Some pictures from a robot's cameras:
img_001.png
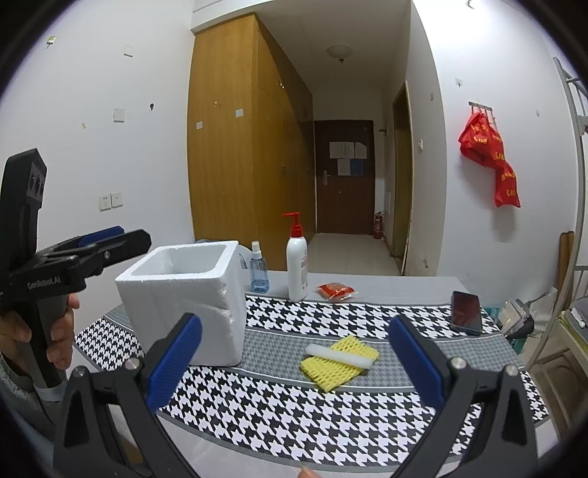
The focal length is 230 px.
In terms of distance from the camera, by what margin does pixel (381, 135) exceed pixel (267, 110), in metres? 1.70 m.
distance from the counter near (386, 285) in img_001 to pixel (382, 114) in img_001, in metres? 3.72 m.
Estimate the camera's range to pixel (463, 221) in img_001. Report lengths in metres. 1.12 m.
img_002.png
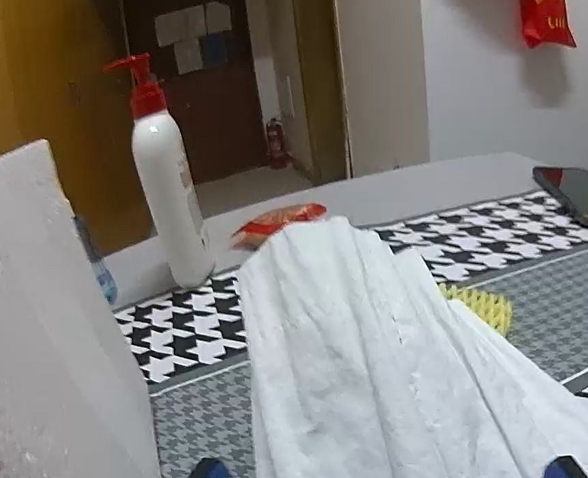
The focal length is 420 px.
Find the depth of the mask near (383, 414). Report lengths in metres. 0.12 m.
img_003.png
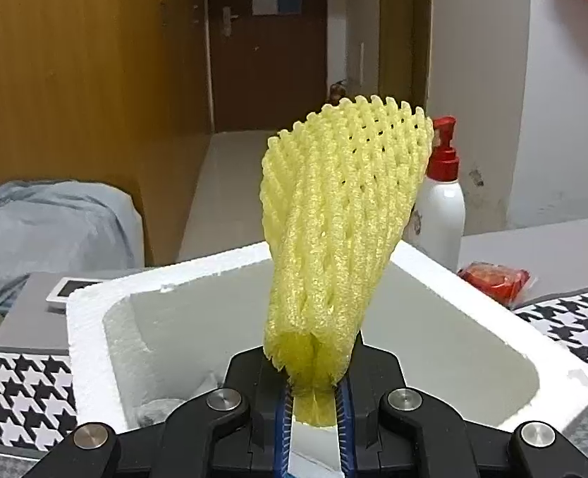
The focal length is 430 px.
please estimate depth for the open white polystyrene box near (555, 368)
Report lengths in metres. 0.14 m.
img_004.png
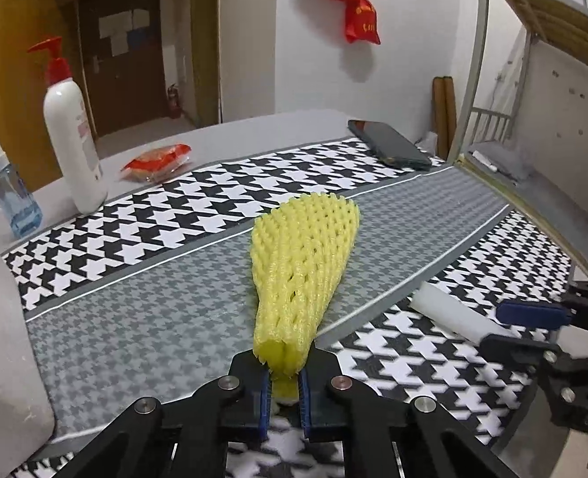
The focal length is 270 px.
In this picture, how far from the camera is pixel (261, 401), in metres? 0.07 m.
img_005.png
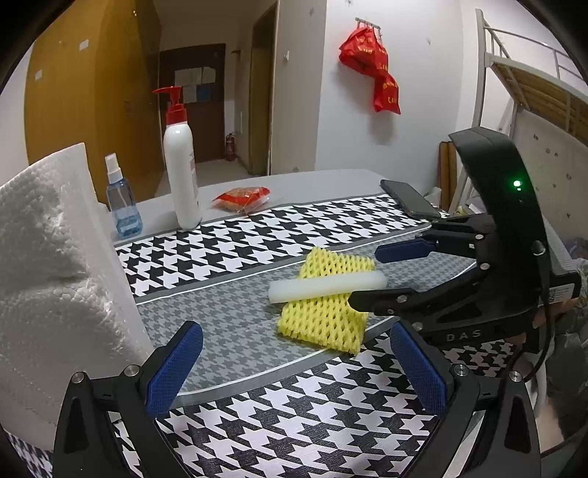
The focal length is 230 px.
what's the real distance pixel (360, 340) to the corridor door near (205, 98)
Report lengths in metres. 3.86 m.
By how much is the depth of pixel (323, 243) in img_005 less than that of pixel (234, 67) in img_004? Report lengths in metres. 1.17 m.
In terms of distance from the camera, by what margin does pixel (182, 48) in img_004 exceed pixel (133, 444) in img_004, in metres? 2.26 m.
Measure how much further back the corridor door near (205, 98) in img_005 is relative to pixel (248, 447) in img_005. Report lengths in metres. 2.60 m.
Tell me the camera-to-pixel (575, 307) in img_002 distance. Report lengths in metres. 0.25 m.
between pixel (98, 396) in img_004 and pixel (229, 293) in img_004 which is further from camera Pixel (229, 293) in img_004.
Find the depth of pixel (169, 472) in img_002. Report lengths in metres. 0.20 m.
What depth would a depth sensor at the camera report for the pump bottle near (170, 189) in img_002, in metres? 0.36 m.
